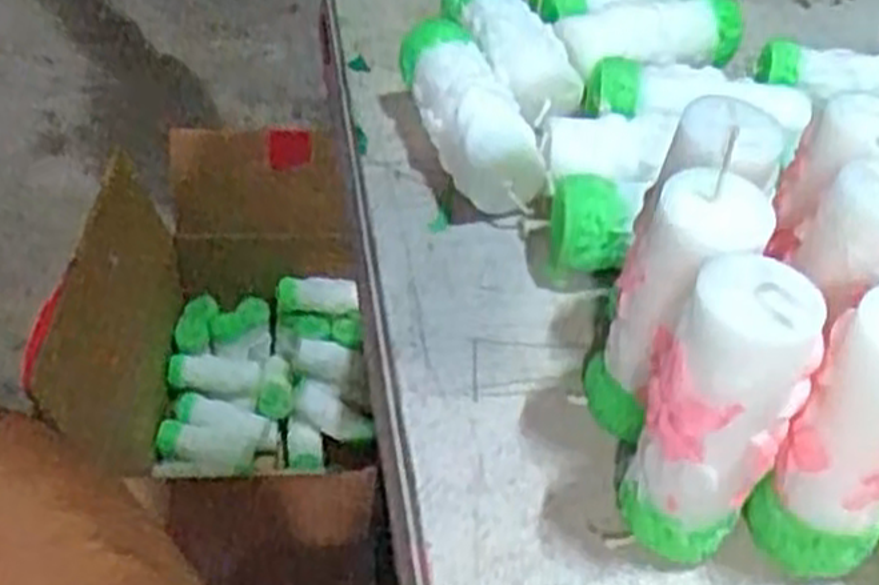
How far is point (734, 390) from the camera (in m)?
0.302
